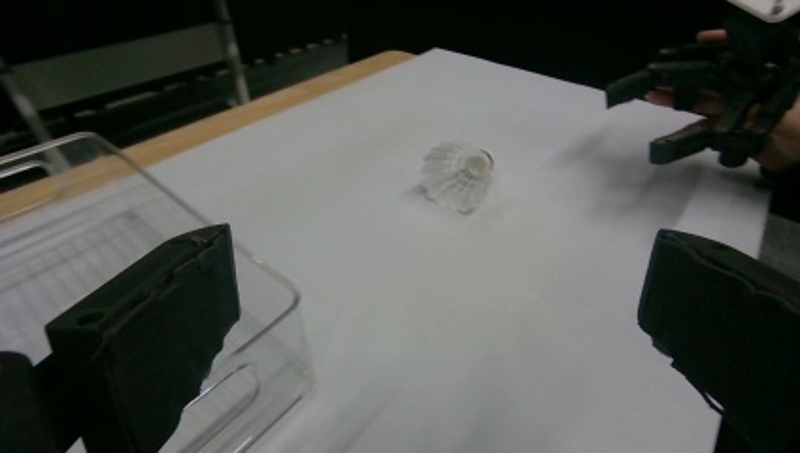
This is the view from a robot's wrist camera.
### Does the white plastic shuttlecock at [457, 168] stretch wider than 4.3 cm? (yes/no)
yes

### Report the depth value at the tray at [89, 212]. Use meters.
0.35 m

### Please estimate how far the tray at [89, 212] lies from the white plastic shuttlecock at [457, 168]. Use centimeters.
33 cm

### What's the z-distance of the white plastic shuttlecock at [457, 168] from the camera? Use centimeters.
38 cm

